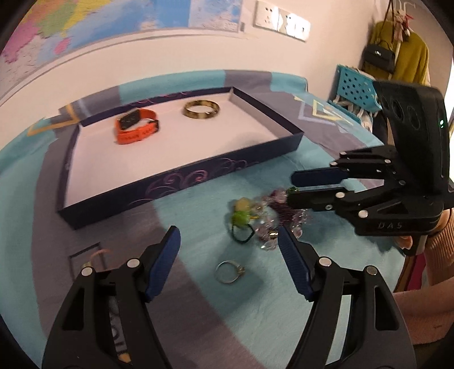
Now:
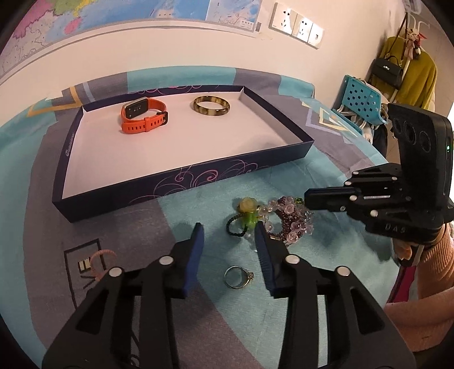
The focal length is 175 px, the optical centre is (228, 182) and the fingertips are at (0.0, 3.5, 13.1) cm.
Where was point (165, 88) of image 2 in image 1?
[155, 98]
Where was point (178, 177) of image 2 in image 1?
[168, 179]
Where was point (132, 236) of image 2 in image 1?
[129, 238]
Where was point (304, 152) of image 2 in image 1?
[296, 145]
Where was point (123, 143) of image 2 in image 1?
[118, 153]
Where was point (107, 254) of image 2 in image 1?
[107, 255]
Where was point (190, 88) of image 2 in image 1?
[181, 95]
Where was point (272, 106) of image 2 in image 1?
[261, 104]
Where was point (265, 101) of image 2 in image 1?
[254, 99]
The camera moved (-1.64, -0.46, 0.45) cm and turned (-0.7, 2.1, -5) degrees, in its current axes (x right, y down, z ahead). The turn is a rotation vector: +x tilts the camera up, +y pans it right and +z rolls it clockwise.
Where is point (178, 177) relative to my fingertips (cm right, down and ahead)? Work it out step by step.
Same point in image 1: (168, 179)
Lens distortion: too large to triangulate
Depth ~ 13.7 cm
Right of the camera = (x - centre x) * depth / focal length = (178 - 228) * 13.7 / 175 = -3.9 cm
Down from the camera = (y - centre y) * depth / focal length = (177 - 182) * 13.7 / 175 = -0.4 cm
From the fingertips = (right, down, depth) - fingertips = (-3.9, -0.4, 13.7) - (0.0, 3.5, 13.1) = (-3.9, -3.9, 0.6) cm
Would closing now pinch that exact spot? no
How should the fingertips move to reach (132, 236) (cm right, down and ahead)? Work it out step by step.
Same point in image 1: (129, 238)
Lens distortion: too large to triangulate
Depth ~ 11.7 cm
Right of the camera ~ -7.5 cm
Down from the camera ~ 4.2 cm
From the fingertips = (right, down, depth) - fingertips = (-7.5, 4.2, 11.7) - (0.0, 3.5, 13.1) = (-7.5, 0.7, -1.4) cm
Would closing now pinch that exact spot? no
